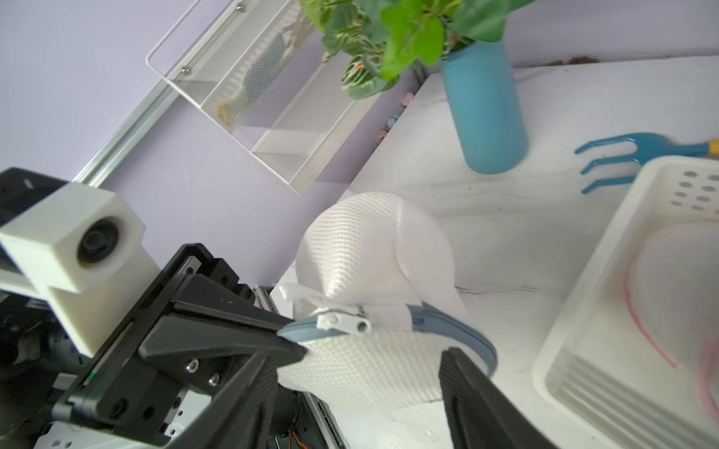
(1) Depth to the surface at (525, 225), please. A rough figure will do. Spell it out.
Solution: Thirty-seven centimetres
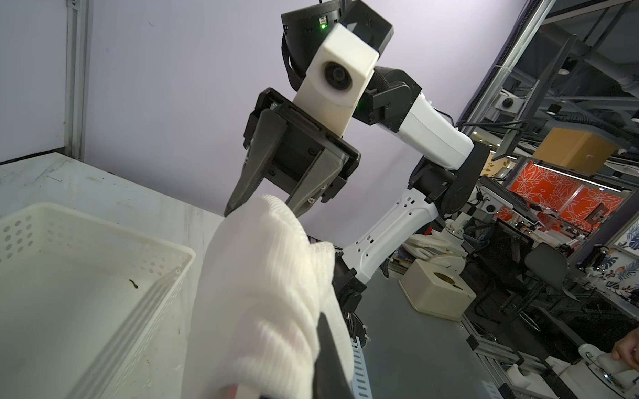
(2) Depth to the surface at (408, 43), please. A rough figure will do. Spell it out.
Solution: Sixty centimetres
